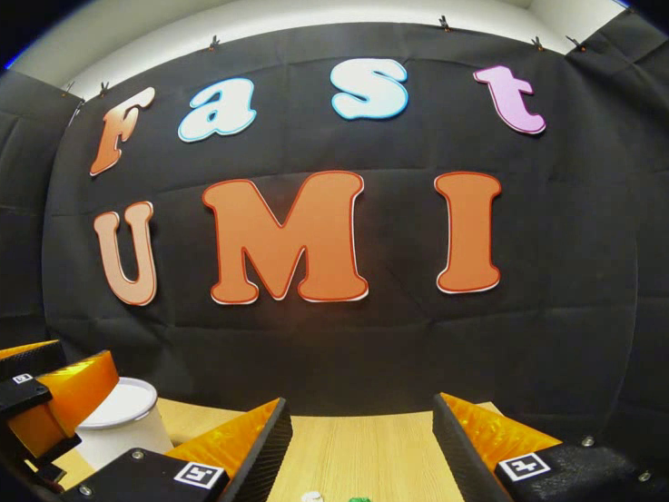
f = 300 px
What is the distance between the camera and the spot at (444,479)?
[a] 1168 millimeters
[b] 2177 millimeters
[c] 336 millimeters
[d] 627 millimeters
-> c
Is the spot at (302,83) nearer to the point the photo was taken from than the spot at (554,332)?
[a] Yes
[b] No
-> b
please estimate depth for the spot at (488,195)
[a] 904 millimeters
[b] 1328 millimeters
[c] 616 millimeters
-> c
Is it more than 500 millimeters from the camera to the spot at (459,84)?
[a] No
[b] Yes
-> b
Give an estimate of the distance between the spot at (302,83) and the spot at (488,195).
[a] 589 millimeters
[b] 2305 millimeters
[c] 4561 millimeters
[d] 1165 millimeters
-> a
